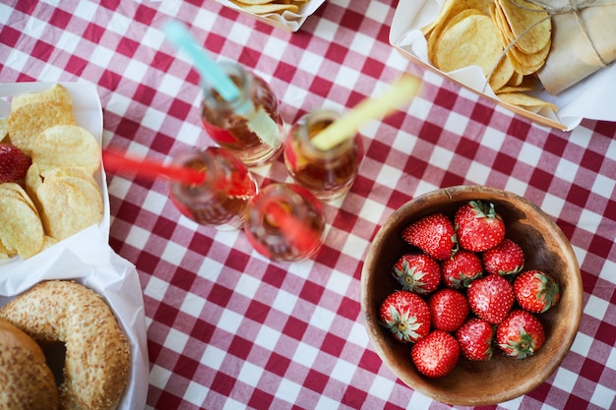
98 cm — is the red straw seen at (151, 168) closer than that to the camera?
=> yes
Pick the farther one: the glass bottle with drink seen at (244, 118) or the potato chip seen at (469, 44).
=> potato chip
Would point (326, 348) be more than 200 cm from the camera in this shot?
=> no
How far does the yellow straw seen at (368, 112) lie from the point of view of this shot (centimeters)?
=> 52.3
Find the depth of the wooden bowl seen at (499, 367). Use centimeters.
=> 64.9
